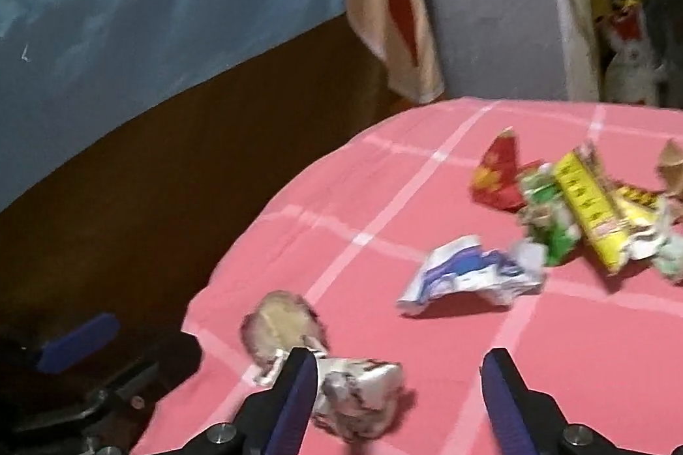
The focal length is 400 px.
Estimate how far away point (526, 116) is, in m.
0.33
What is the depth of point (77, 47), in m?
0.16
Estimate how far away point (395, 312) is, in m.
0.19
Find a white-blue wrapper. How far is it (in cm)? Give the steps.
Location: (467, 275)
Endpoints: (413, 278), (544, 265)
Apparent span = sqrt((544 - 413)^2 + (278 - 265)^2) = 132 px
Physical span: about 6.0 cm
Depth = focal length * physical span / apparent span = 400 * 6.0 / 132 = 18.2 cm
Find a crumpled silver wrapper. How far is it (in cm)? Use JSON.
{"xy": [363, 392], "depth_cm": 13.2}
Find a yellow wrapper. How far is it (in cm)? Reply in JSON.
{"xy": [588, 203], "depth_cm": 17.6}
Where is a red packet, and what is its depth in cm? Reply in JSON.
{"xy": [496, 174], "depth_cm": 23.0}
